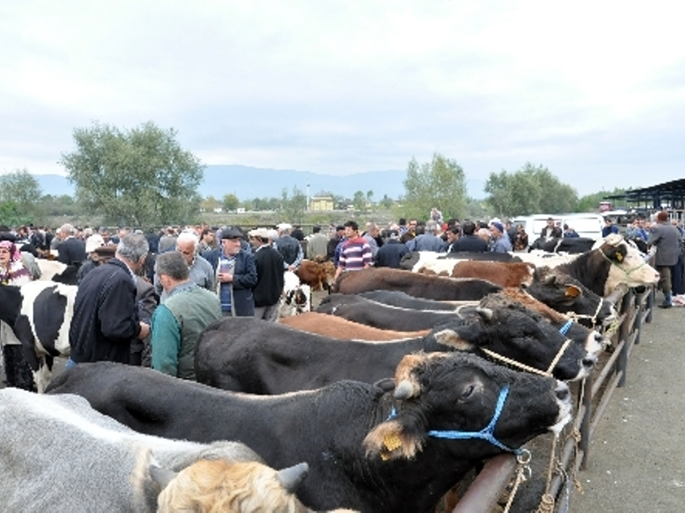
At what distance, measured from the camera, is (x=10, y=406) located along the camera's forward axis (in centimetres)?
290

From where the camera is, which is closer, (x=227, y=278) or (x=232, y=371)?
(x=232, y=371)

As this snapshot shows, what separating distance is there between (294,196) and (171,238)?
142 ft

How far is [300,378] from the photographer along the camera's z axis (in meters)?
4.49

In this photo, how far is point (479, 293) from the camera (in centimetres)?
796

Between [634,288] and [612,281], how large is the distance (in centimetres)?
40

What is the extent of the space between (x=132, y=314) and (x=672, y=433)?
5537mm

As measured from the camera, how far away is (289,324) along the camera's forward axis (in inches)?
235

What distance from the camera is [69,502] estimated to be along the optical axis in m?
2.35

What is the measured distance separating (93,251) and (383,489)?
5.18 metres

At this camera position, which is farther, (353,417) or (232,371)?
(232,371)

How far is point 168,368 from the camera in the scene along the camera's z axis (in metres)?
4.74

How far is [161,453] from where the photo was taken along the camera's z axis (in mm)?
2489

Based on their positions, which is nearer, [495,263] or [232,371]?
[232,371]

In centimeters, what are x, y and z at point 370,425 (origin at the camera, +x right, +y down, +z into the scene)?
(14, 87, 308)

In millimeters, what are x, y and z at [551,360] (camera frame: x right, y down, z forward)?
(1461, 725, 4179)

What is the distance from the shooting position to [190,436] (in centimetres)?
335

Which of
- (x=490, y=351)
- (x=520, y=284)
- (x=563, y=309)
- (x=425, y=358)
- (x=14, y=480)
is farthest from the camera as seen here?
(x=520, y=284)

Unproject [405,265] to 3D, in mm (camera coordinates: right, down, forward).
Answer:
(1198, 179, 11309)

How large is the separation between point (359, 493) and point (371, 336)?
2.47 metres

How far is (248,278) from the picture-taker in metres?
7.53

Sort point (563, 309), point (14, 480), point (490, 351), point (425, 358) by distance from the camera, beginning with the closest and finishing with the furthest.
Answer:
1. point (14, 480)
2. point (425, 358)
3. point (490, 351)
4. point (563, 309)

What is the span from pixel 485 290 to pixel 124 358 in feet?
15.5
